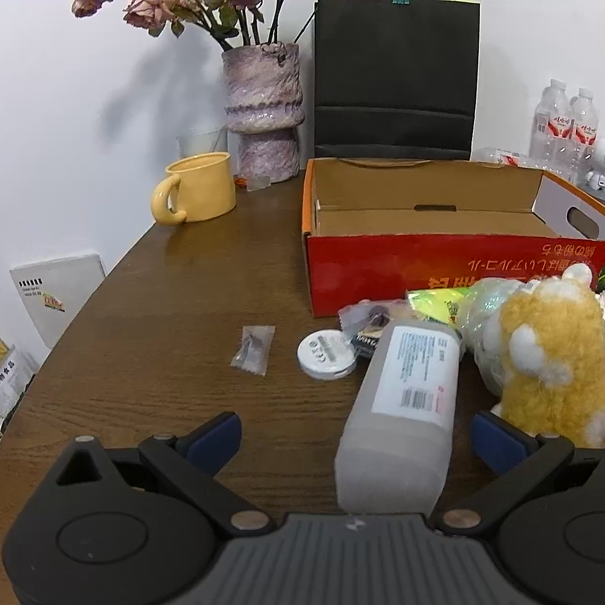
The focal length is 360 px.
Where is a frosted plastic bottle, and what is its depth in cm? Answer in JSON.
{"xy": [393, 456], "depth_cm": 12.3}
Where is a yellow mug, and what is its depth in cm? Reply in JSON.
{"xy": [199, 185], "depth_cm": 41.4}
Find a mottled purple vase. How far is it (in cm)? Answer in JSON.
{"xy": [263, 108], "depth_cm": 47.0}
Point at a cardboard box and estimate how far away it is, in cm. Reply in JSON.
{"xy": [422, 239], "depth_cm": 24.1}
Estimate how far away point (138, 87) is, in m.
0.508
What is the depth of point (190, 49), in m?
0.481
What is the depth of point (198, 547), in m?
0.048
